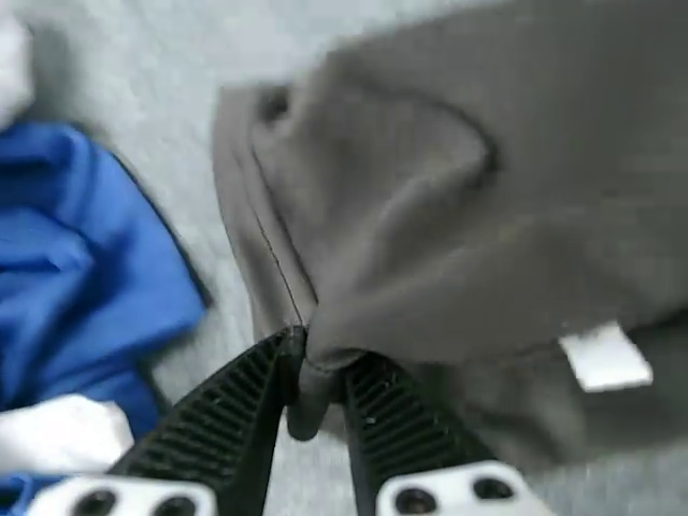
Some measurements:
From this vantage point, how far off is point (45, 172)?
A) 19cm B) 9cm C) 39cm D) 4cm
A)
From this vantage point, how far off is point (231, 434)?
A) 9cm B) 5cm
A)
I need to know which of point (139, 420) and point (253, 411) is farther from the camera.
A) point (253, 411) B) point (139, 420)
B)
distance camera point (97, 81)
A) 19cm B) 37cm C) 10cm D) 5cm
A)
What's the distance from my viewpoint to point (154, 405)?
A) 32cm B) 11cm C) 6cm D) 18cm
D)
Point (132, 258) is how far from the camera?
A) 5cm B) 3cm C) 18cm D) 10cm
C)
